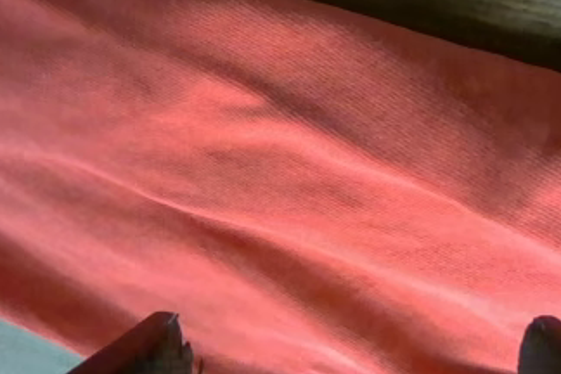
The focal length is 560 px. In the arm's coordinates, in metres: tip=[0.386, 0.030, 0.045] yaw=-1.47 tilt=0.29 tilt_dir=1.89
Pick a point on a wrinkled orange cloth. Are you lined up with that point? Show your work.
Wrinkled orange cloth: at (123, 137)
Where the gripper would land: (400, 212)
Gap right in the picture ≈ -0.069 m
Gap up in the picture ≈ 0.010 m
Picture right, in the arm's axes = (cos(yaw), sin(yaw)) = (cos(-1.47), sin(-1.47)) = (0.101, -0.995)
Picture up, in the arm's axes = (-sin(yaw), cos(yaw)) = (0.995, 0.101)
Move = gap right · picture right + gap up · picture up = -0.069 · (0.101, -0.995) + 0.010 · (0.995, 0.101) = (0.003, 0.070) m
Target = tip + move = (0.386, 0.030) + (0.003, 0.070) = (0.389, 0.100) m
Distance to move = √(0.003² + 0.070²) = 0.070 m
Lined up (within 0.02 m)? 0.070 ≥ 0.02, so no
